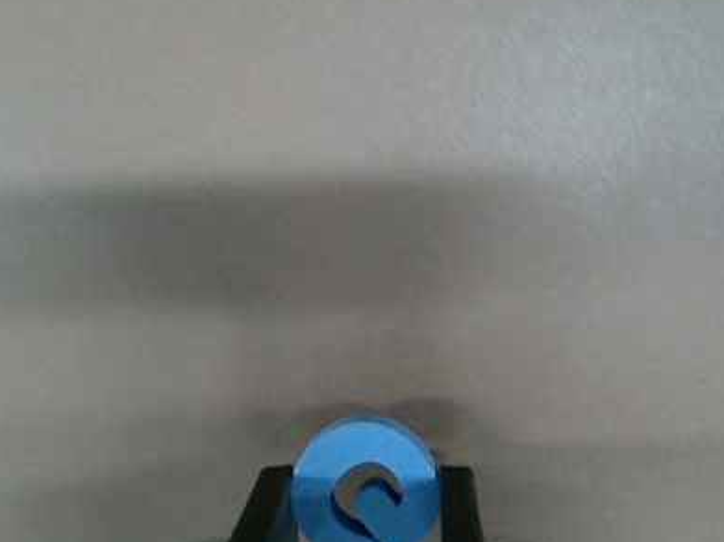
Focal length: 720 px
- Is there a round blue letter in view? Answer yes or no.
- yes
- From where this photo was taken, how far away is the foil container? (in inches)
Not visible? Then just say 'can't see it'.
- can't see it
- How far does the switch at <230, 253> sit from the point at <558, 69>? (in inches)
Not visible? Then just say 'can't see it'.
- can't see it
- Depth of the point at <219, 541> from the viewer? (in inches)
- The camera is 6.8 inches from the point at <219, 541>.
